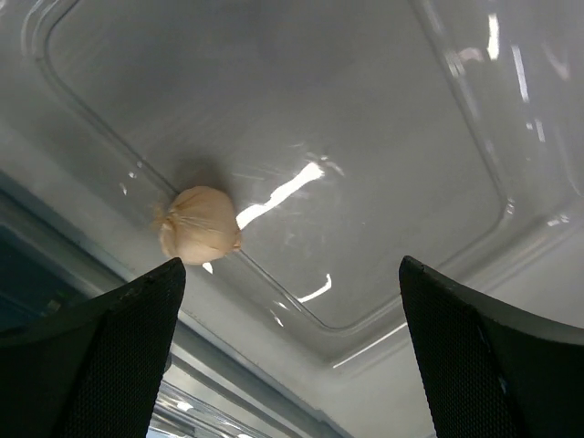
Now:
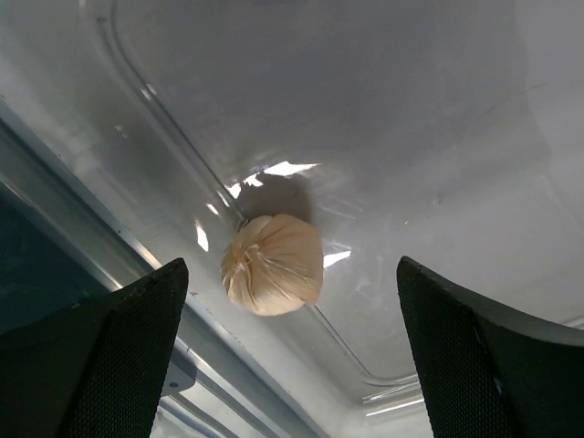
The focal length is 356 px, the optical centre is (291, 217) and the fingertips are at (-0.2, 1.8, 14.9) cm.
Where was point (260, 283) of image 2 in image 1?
[180, 237]
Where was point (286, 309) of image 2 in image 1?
[206, 258]
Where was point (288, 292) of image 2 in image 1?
[199, 242]
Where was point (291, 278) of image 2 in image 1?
[199, 231]
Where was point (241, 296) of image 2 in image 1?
[170, 250]
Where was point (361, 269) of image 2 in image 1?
[285, 223]
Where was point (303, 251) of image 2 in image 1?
[210, 210]
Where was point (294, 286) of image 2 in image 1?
[202, 237]
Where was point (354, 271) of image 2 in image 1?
[280, 225]
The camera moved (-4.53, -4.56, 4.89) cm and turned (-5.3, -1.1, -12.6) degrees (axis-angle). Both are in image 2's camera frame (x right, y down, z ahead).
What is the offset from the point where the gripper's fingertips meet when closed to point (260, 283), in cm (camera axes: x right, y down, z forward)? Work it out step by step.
Same point in image 1: (180, 237)
Lens distortion: small
Corrected for the turn = (180, 237) rotated by (5.3, 1.1, 12.6) degrees = (189, 180)
Shift in y = 180 - 283 = -103 px
Pixels from centre = 180 - 217 = -37 px
Depth = (focal length * move down - pixels from centre * move ahead) / shift = (356 * (-4.56) - (-37) * 4.89) / (-103) = (-1623.36 - (-180.93)) / (-103) = -1442.43 / (-103) = 14.0 cm
Right of the camera = (x - centre x) * depth / focal length = (260 - 291) * 14.0 / 356 = -1.2 cm
Down from the camera = (y - centre y) * depth / focal length = (283 - 217) * 14.0 / 356 = 2.6 cm
Offset = (right, down, depth) - fingertips = (-1.2, 2.6, 14.0) - (-0.2, 1.8, 14.9) = (-1.0, 0.8, -0.9) cm
Is that point where the fingertips would close? yes
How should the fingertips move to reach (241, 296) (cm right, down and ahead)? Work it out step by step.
Same point in image 1: (170, 250)
Lens distortion: small
Corrected for the turn = (170, 250) rotated by (5.3, 1.1, 12.6) degrees = (177, 191)
Shift in y = 191 - 296 = -105 px
Pixels from centre = 191 - 217 = -26 px
Depth = (focal length * move down - pixels from centre * move ahead) / shift = (356 * (-4.56) - (-26) * 4.89) / (-105) = (-1623.36 - (-127.14)) / (-105) = -1496.22 / (-105) = 14.2 cm
Right of the camera = (x - centre x) * depth / focal length = (241 - 291) * 14.2 / 356 = -2.0 cm
Down from the camera = (y - centre y) * depth / focal length = (296 - 217) * 14.2 / 356 = 3.2 cm
Offset = (right, down, depth) - fingertips = (-2.0, 3.2, 14.2) - (-0.2, 1.8, 14.9) = (-1.8, 1.4, -0.7) cm
Is that point where the fingertips would close? yes
